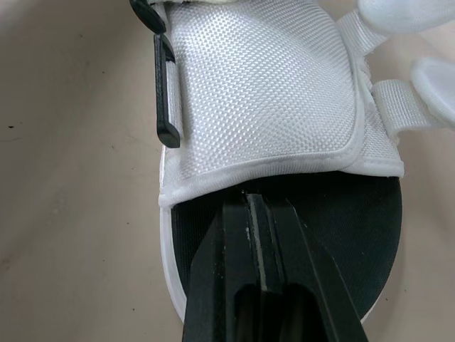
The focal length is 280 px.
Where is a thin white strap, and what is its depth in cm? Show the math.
Location: (362, 38)
Opposite edges: (346, 14), (374, 48)
Span in pixels = sqrt((374 - 346)^2 + (48 - 14)^2) = 44 px
True span: about 2.2 cm
Depth = focal length * true span / span in pixels = 280 * 2.2 / 44 = 14.0 cm
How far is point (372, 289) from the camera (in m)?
0.109
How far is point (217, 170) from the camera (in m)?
0.083
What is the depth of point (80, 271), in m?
0.099
